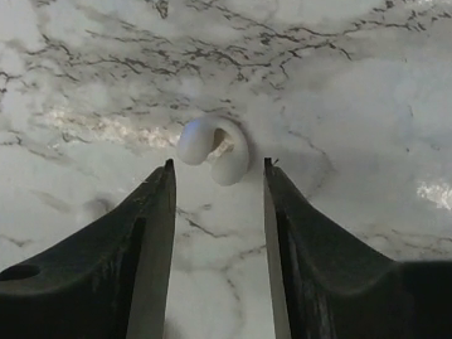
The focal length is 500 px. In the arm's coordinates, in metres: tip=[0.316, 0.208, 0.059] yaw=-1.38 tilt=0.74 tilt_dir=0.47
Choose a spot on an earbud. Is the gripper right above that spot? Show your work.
Earbud: pixel (198, 140)
Going straight down, the gripper lands at: (251, 147)
Offset right in the image ~ -0.020 m
Offset up in the image ~ 0.003 m
Image right, in the arm's axes = (cos(yaw), sin(yaw)) = (cos(-1.38), sin(-1.38)) = (0.190, -0.982)
Image up, in the arm's axes = (-sin(yaw), cos(yaw)) = (0.982, 0.190)
Move = offset right * image right + offset up * image up = -0.020 * (0.190, -0.982) + 0.003 * (0.982, 0.190) = (-0.001, 0.020) m
New position = tip + move = (0.316, 0.208) + (-0.001, 0.020) = (0.315, 0.228) m
Length of the move = sqrt((-0.001)**2 + 0.020**2) = 0.02002 m
Lined up (within 0.02 m)? 0.02002 >= 0.02, so no
